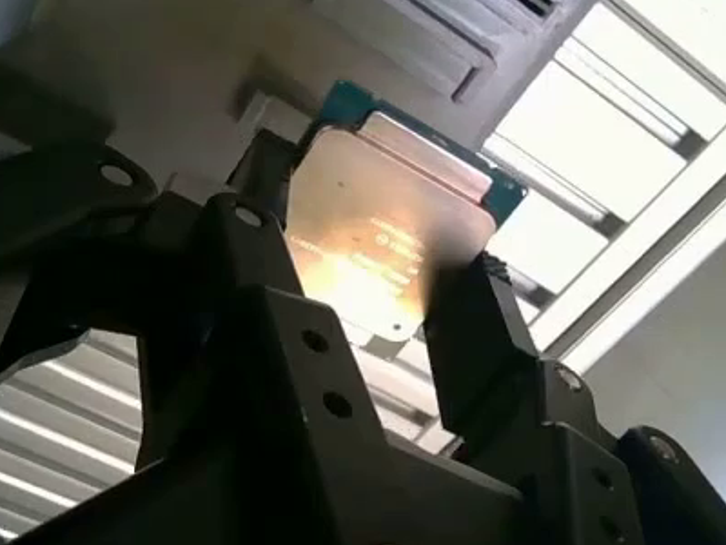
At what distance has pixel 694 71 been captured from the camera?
0.792ft

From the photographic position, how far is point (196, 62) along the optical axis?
0.227 metres

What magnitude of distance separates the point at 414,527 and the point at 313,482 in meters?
0.011

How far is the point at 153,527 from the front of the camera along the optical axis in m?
0.066

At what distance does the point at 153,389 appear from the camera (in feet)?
0.336

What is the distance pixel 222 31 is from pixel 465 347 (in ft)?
0.453

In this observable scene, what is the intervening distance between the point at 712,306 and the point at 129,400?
1250mm

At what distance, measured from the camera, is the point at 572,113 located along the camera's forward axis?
9.78 inches

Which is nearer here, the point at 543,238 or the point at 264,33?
the point at 264,33

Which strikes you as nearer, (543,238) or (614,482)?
(614,482)

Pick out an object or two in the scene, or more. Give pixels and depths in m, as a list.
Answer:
- cpu (380,229): 0.141 m

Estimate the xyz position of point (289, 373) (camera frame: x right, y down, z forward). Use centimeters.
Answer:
(-0.8, 1.1, 7.8)

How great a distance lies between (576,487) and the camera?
87mm

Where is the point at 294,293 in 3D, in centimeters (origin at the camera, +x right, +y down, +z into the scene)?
(-0.9, 0.3, 10.0)

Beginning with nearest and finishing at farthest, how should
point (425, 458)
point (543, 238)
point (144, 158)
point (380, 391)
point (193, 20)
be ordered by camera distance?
point (425, 458)
point (193, 20)
point (144, 158)
point (543, 238)
point (380, 391)

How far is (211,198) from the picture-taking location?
0.381ft

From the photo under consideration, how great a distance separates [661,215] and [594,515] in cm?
21.1

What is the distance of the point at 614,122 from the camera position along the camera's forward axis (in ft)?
0.822
